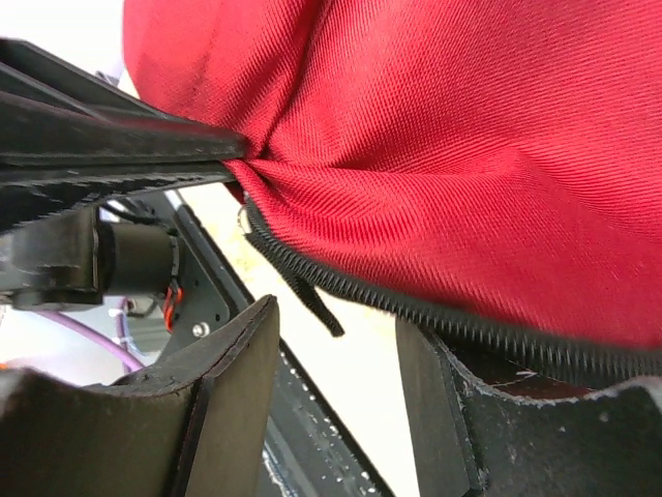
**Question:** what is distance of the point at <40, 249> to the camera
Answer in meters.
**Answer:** 0.261

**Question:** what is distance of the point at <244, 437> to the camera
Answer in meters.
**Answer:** 0.095

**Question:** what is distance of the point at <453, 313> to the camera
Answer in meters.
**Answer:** 0.096

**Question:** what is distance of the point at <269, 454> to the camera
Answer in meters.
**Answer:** 0.293

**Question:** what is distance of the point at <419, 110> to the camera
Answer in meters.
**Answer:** 0.120

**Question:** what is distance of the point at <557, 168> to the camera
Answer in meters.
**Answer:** 0.122

